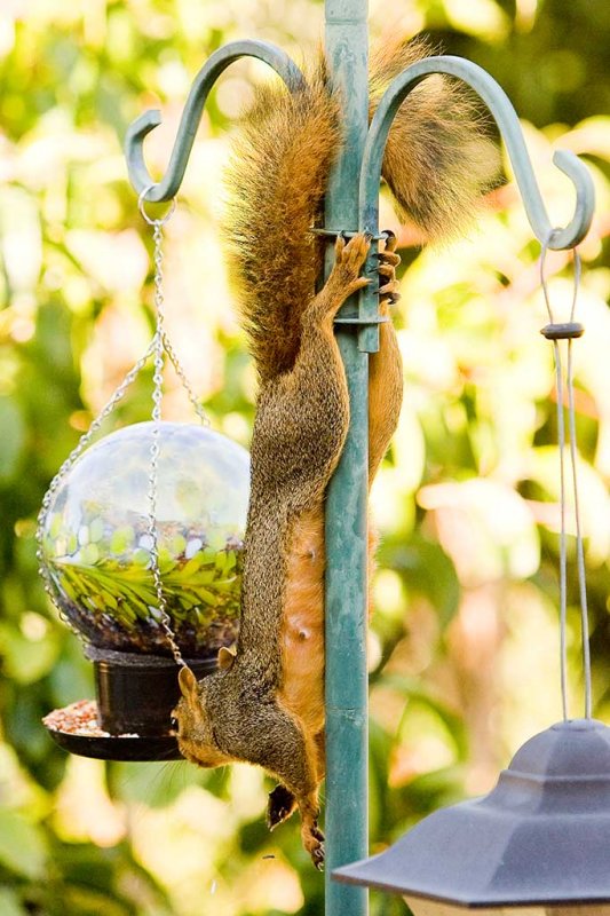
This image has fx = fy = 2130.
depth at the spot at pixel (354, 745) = 1.16 metres
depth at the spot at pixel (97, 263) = 1.71 metres
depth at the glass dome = 1.29 metres
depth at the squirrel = 1.20 metres
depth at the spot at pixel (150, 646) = 1.33 metres
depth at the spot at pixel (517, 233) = 1.73 metres
